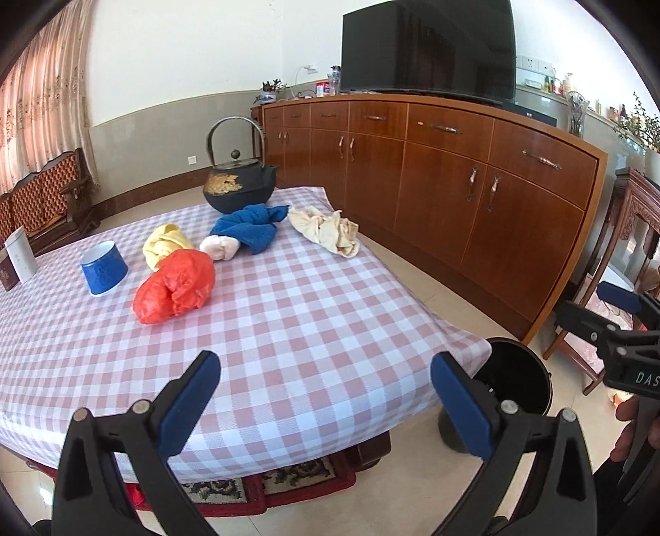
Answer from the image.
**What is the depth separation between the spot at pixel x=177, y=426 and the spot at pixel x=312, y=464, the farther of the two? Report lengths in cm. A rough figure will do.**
34

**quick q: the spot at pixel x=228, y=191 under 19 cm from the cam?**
No

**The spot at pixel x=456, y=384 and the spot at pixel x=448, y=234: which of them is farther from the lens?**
spot at pixel x=448, y=234

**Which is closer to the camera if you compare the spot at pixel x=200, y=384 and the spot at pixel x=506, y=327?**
spot at pixel x=200, y=384

